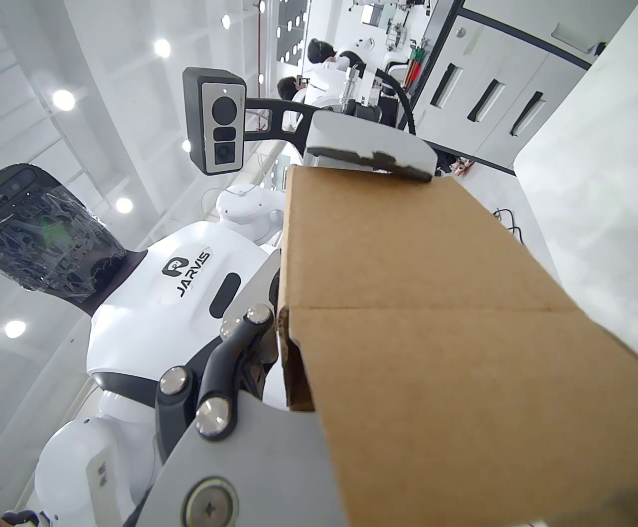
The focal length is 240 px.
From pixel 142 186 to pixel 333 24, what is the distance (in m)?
4.83

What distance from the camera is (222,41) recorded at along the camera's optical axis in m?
4.20

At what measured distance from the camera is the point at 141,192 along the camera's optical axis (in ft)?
11.85

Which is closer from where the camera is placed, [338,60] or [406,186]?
[406,186]

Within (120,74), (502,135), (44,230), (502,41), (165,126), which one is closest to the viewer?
(44,230)

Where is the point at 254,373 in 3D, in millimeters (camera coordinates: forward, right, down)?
(78, -18, 38)

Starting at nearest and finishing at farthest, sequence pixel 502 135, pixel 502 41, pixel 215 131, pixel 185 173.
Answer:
pixel 215 131 → pixel 502 41 → pixel 502 135 → pixel 185 173

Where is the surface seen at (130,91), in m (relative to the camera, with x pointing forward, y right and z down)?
(3.072, -2.389, -2.221)

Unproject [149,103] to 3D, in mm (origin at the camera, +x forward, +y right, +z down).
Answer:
(3355, -2302, -2218)

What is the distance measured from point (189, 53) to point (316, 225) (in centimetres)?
521.1

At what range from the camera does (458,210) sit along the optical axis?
0.280 feet

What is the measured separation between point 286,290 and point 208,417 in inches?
1.37

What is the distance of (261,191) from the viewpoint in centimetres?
51.7

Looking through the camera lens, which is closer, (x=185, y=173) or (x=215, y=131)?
(x=215, y=131)

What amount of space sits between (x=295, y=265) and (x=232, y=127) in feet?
0.51

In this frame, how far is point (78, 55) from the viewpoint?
7.973ft

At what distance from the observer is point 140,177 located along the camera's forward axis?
3457mm

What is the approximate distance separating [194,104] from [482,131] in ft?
3.16

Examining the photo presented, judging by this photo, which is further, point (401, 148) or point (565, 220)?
point (565, 220)

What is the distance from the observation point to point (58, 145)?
8.760ft

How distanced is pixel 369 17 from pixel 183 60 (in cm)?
355.8

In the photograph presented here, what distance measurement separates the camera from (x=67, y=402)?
3.34m

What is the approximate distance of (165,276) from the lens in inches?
12.53
